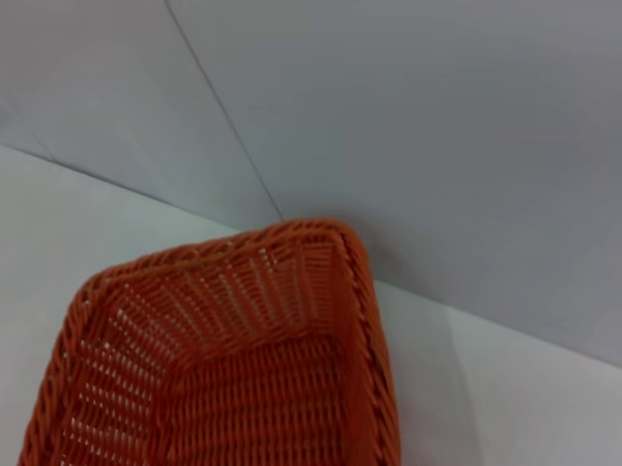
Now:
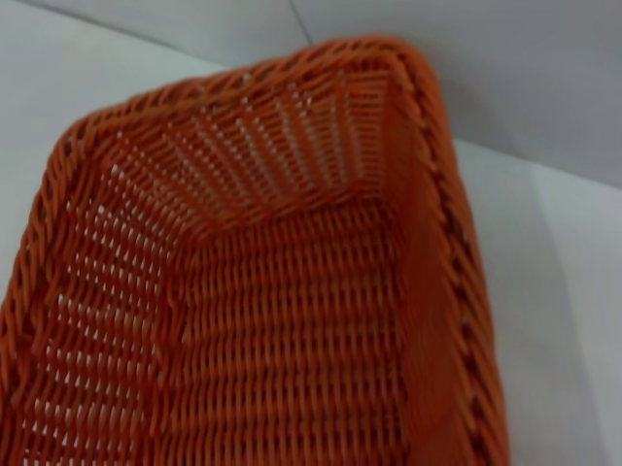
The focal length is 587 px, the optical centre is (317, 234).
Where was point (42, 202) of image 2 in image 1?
[63, 341]
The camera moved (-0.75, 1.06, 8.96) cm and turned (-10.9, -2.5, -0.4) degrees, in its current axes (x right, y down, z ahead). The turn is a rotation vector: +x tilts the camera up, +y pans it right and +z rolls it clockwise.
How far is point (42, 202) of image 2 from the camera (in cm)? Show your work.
Same point in image 1: (63, 341)
Lens distortion: small
With the camera's turn undone = (63, 341) rotated by (10.9, 2.5, 0.4) degrees = (96, 226)
Shift in x = 96 - 42 = 54 px
Pixels from centre = 96 - 317 = -221 px
Depth = (focal length * move right - pixels from centre * move ahead) / shift = (587 * (-0.75) - (-221) * 8.96) / 54 = (-440.25 - (-1980.16)) / 54 = 1539.91 / 54 = 28.5 cm
